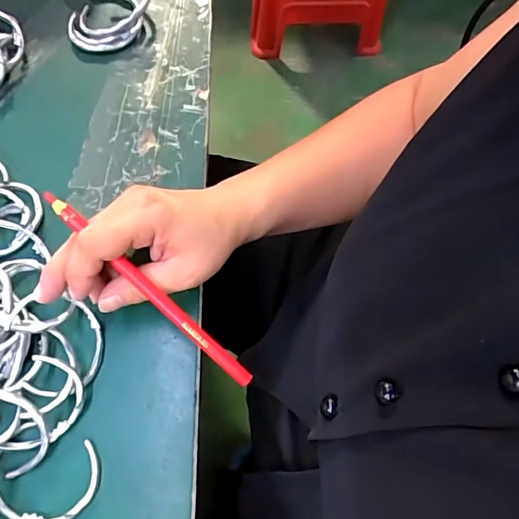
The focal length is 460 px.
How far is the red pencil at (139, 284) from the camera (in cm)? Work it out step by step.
Opposite edges: (44, 192), (249, 383)
Actual span parallel to the image plane: about 17.1 cm
Span in the image = sqrt((249 - 44)^2 + (383 - 192)^2) = 280 px
Distance from the camera = focal length * actual span / span in the image = 460 * 17.1 / 280 = 28.1 cm
